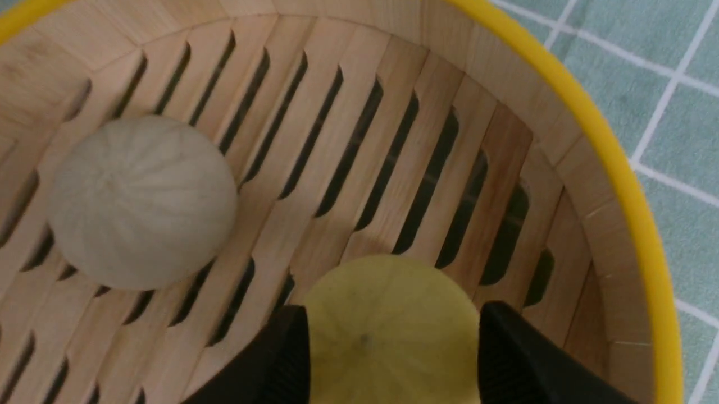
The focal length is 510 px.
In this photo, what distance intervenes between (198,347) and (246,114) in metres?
0.084

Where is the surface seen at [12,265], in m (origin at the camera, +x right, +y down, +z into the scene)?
(-0.126, 0.019, 0.180)

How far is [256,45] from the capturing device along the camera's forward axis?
191 mm

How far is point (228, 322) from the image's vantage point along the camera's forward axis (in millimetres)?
171

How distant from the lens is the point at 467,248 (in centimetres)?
16.6

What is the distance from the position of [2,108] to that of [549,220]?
0.187 metres

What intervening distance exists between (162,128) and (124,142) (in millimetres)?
12

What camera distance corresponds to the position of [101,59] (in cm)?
18.6

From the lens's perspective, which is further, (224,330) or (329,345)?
(224,330)

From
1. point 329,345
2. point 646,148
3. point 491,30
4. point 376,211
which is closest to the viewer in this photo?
point 329,345

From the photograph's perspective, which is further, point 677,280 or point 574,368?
point 677,280

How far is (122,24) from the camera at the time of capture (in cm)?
17.9

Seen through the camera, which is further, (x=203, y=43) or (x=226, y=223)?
(x=203, y=43)

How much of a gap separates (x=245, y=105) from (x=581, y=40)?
141 mm

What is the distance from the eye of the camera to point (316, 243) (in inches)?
6.83

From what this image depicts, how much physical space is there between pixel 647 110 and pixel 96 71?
212 mm

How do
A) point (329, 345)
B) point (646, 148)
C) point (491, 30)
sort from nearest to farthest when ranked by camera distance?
point (329, 345) → point (491, 30) → point (646, 148)

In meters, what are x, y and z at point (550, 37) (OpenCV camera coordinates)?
(0.076, -0.073, 0.216)

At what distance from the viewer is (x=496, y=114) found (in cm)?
17.7

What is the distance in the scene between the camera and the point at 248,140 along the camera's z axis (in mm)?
186

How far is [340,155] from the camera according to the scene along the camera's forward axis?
18.1 centimetres

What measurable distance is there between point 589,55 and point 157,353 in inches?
7.90

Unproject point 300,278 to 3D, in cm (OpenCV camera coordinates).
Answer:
(-2.3, 2.3, 17.1)
